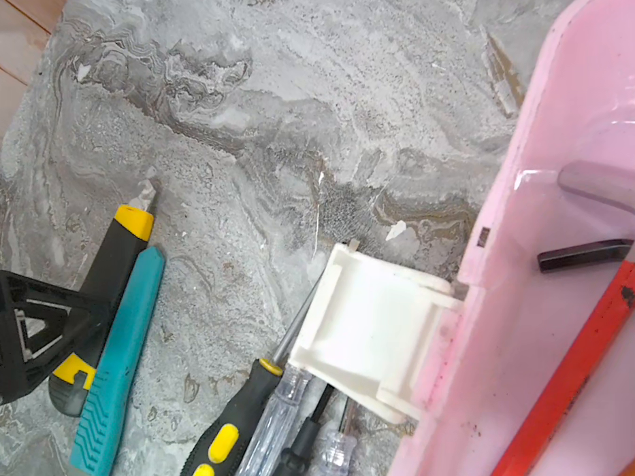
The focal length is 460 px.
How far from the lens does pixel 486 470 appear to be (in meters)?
0.18

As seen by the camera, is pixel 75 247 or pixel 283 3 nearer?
pixel 283 3

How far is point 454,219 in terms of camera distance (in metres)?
0.23

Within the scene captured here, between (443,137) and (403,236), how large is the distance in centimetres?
5.6

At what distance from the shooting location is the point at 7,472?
344mm

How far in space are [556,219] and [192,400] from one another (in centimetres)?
22.4

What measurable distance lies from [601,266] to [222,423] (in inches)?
7.68

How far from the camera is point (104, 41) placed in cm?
46.9

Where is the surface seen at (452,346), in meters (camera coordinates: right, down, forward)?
(0.043, 0.033, 0.142)

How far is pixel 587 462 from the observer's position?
168mm

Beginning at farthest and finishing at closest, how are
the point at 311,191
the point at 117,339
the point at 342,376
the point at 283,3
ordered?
the point at 283,3, the point at 117,339, the point at 311,191, the point at 342,376

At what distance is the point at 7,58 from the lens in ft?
1.90

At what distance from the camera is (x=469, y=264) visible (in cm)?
14.9

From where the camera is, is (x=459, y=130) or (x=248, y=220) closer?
(x=459, y=130)

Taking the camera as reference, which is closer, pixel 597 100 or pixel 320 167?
pixel 597 100

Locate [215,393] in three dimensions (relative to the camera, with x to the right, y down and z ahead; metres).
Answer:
(-0.061, 0.088, 0.272)

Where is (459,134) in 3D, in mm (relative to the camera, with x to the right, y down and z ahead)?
(76, -51, 244)

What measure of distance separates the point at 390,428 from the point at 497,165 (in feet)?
0.44

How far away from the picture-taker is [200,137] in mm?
352

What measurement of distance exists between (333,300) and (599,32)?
0.432ft

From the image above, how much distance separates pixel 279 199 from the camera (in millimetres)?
294

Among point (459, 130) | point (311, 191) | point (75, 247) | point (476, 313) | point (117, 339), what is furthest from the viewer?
point (75, 247)

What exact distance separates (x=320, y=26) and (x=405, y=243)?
0.548ft
